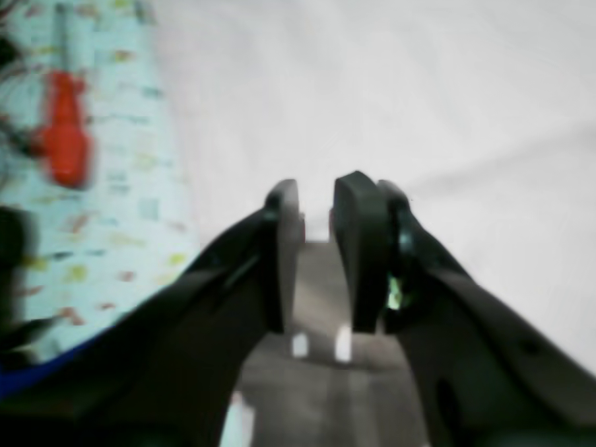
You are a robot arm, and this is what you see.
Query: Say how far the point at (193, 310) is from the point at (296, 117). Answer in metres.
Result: Best guess: 0.155 meters.
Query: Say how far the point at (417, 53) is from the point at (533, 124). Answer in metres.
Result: Best guess: 0.067 meters.
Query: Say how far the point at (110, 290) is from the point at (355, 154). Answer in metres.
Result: Best guess: 0.170 meters.
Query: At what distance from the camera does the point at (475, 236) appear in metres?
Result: Depth: 0.153 meters.
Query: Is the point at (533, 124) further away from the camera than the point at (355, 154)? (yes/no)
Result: No.
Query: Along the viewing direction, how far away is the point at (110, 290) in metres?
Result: The depth is 0.232 meters.
